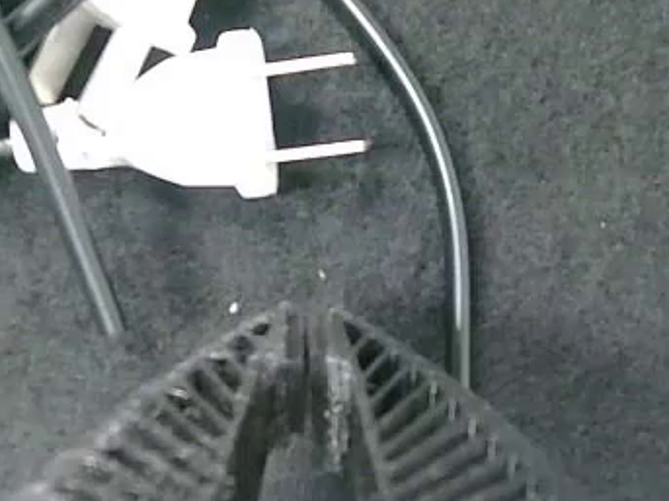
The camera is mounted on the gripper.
camera depth of point (340, 293) ... 136 mm
real distance point (84, 22) to point (297, 498) ... 78 mm
depth to point (297, 498) ... 134 mm
